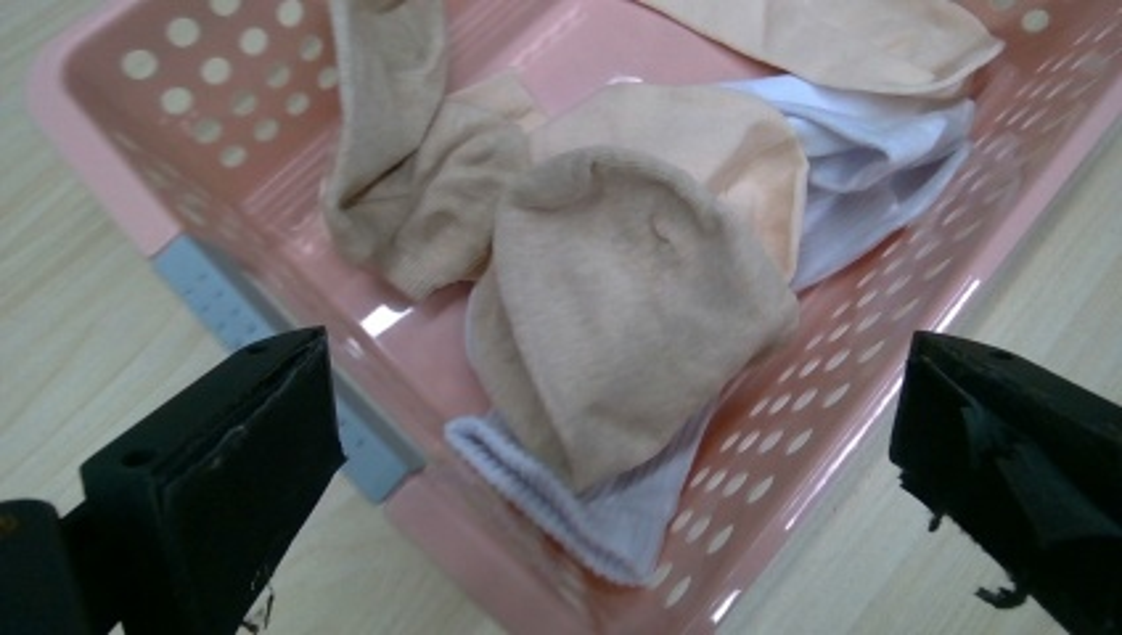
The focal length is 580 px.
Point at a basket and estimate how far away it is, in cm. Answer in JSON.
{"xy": [183, 104], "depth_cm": 17.7}
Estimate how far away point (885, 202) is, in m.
0.201
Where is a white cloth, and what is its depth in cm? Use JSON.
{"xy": [885, 144], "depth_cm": 18.2}
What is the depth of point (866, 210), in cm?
20.5
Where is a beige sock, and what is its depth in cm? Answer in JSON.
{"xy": [633, 297], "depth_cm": 17.0}
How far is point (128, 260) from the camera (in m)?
0.219
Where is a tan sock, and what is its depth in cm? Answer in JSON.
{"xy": [702, 125], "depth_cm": 19.1}
